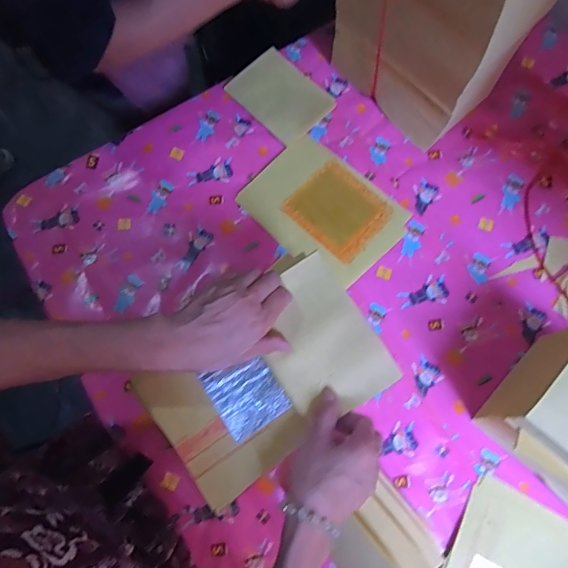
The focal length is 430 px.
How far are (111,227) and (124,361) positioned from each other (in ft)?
1.239

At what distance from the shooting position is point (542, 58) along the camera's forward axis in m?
0.733

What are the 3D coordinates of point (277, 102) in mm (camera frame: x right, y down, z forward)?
(-10, -306, 722)

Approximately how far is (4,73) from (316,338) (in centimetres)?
175.1

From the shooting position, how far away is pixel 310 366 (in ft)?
1.456

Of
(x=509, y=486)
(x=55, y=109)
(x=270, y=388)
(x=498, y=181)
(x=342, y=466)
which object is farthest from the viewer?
(x=55, y=109)

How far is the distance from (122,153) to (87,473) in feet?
1.602

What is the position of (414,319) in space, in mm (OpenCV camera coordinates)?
(194, 54, 640)

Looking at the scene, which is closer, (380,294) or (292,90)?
(380,294)

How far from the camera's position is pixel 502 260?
65.8 cm

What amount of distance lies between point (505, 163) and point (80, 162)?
694 millimetres

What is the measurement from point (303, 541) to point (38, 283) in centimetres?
54.4

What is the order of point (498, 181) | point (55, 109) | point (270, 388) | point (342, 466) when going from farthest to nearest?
1. point (55, 109)
2. point (498, 181)
3. point (270, 388)
4. point (342, 466)

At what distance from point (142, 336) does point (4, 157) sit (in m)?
1.474

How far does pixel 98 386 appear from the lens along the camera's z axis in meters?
0.601

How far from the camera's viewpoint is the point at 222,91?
735 mm

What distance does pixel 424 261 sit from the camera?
2.173ft

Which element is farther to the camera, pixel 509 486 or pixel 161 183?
pixel 161 183

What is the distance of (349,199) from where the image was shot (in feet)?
2.239

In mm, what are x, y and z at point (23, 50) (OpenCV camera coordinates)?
(-452, -405, 745)

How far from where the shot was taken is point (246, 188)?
0.691 meters

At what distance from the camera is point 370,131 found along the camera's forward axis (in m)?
0.720

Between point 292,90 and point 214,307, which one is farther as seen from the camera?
point 292,90
